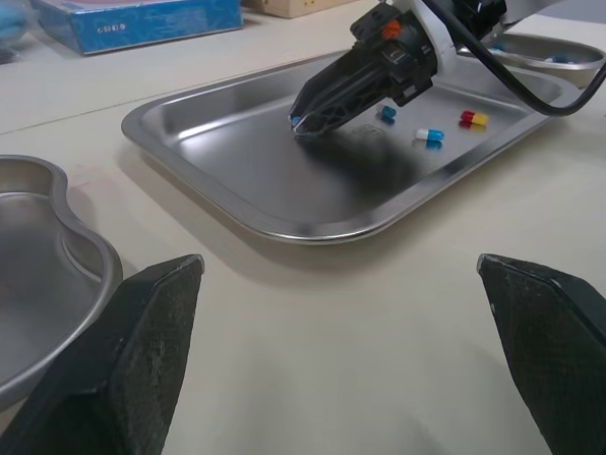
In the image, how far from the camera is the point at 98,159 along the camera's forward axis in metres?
0.268

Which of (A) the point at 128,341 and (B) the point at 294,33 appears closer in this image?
(A) the point at 128,341

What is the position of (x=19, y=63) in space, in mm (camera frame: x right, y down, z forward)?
(-317, -183, 450)

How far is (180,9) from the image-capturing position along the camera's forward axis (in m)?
0.515

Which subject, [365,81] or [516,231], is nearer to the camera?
[516,231]

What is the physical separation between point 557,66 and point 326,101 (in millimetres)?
233

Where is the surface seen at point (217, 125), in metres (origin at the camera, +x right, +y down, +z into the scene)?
(-0.066, -0.078, 0.309)

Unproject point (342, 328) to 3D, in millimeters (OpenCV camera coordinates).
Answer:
(15, 39, 156)

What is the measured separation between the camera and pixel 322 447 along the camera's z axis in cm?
12.1

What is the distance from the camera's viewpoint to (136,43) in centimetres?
49.9

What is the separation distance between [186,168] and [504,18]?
21.8 cm

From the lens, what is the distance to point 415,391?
5.31 inches

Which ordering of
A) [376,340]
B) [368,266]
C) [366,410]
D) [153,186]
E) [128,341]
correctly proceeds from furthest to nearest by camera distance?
[153,186], [368,266], [376,340], [366,410], [128,341]

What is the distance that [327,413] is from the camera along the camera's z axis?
0.424 feet

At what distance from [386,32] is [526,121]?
0.105 m

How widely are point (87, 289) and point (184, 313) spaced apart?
10.3cm

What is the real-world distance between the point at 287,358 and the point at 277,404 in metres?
0.018

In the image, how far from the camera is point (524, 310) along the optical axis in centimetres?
8.3

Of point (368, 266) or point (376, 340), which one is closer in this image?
point (376, 340)

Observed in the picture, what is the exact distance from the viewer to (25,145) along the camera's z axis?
0.284 meters

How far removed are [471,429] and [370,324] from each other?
50 millimetres

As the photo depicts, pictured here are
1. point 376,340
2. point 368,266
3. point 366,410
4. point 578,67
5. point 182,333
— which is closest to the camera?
point 182,333

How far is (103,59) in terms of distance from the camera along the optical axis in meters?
0.460
